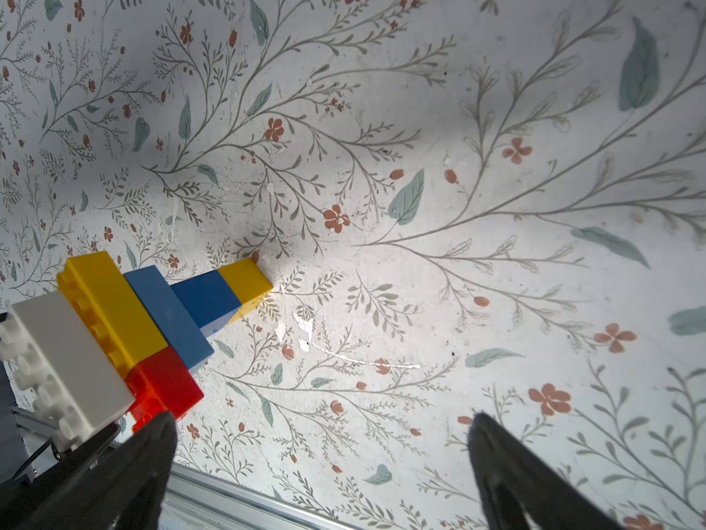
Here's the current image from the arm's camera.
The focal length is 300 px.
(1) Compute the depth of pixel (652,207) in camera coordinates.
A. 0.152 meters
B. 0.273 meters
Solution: A. 0.152 meters
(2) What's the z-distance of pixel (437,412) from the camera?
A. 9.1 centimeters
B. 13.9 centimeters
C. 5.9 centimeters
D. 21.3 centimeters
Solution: D. 21.3 centimeters
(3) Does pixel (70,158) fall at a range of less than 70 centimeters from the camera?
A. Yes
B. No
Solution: A. Yes
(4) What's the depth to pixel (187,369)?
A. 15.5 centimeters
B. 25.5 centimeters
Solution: A. 15.5 centimeters
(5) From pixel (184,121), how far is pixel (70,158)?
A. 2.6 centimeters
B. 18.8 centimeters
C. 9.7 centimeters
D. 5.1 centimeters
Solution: B. 18.8 centimeters
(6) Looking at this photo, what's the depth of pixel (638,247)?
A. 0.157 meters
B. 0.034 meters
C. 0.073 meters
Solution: A. 0.157 meters
